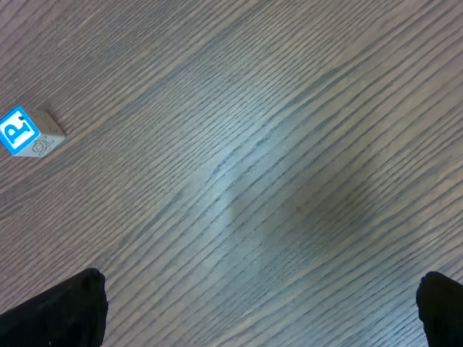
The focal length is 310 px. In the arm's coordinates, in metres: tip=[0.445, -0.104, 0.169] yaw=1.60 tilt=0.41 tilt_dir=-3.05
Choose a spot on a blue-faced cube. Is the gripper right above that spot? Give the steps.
Blue-faced cube: pixel (28, 133)
Where the gripper would land: (275, 209)
Error right in the image ≈ -0.197 m
Error up in the image ≈ 0.063 m
Image right, in the arm's axes = (cos(yaw), sin(yaw)) = (cos(1.60), sin(1.60)) = (-0.029, 1.000)
Image up, in the arm's axes = (-sin(yaw), cos(yaw)) = (-1.000, -0.029)
Move = error right × image right + error up × image up = -0.197 × (-0.029, 1.000) + 0.063 × (-1.000, -0.029) = (-0.057, -0.199) m
New position = tip + move = (0.445, -0.104) + (-0.057, -0.199) = (0.388, -0.303) m
Length of the move = √((-0.057)² + (-0.199)²) = 0.207 m
Lined up (within 0.02 m)? 0.207 ≥ 0.02, so no
